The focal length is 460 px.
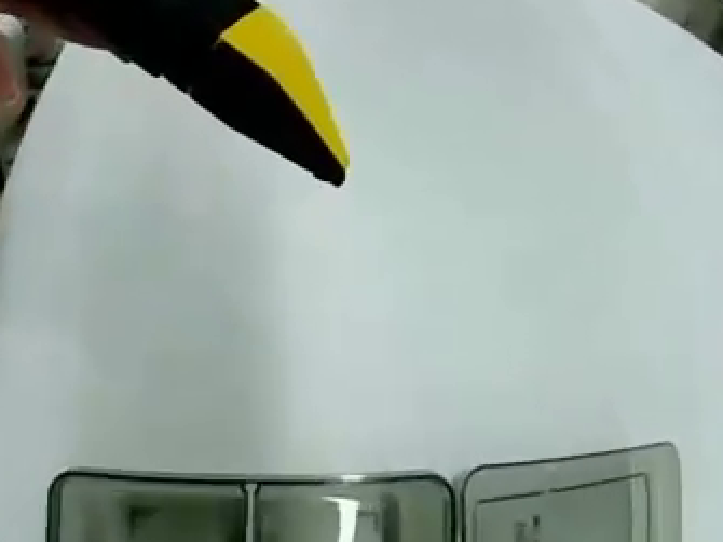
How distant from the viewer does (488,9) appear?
361 mm

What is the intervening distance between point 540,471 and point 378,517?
0.06 meters

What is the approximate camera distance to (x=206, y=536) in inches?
5.23

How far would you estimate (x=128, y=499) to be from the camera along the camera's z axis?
13.3 centimetres

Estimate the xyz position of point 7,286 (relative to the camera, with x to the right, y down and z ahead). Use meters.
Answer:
(-0.159, 0.000, 0.164)

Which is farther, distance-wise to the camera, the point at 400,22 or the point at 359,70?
the point at 400,22

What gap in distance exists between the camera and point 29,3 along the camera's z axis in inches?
3.84

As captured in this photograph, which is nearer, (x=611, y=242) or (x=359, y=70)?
(x=611, y=242)

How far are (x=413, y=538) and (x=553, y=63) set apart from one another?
1.187ft

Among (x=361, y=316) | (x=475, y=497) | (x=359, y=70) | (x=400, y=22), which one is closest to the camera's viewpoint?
(x=475, y=497)

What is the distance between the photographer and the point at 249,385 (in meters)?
0.16

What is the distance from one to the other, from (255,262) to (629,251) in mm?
214

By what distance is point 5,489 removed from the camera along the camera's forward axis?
0.12 m

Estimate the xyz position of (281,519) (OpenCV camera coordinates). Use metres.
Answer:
(-0.025, 0.086, 0.141)

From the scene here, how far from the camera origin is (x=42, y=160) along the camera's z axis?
0.20 meters

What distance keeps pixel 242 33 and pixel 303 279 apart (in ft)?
0.36

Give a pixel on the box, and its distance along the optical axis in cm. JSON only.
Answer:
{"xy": [98, 536], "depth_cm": 12.3}

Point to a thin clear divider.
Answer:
(249, 523)

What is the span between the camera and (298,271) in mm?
192
